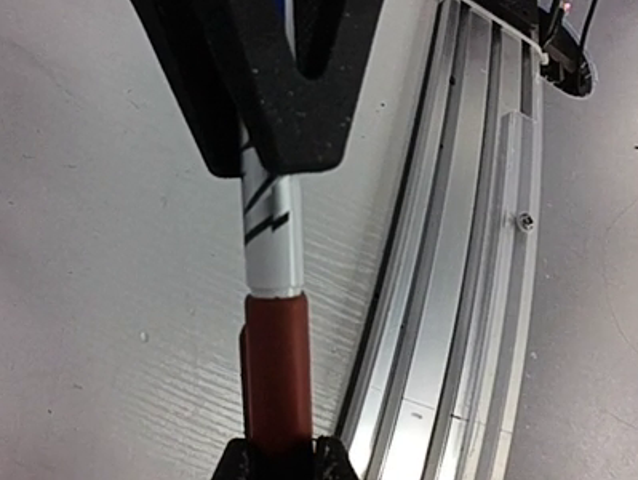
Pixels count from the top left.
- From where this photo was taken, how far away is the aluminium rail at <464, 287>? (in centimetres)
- 27.8 cm
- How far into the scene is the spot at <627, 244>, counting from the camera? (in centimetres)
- 35.4 cm
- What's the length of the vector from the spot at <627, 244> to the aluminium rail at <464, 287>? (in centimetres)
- 16.7 cm
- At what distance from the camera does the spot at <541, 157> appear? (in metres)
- 0.337 m
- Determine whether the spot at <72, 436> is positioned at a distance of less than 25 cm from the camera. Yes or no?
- yes
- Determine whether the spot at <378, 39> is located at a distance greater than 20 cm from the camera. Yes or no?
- yes
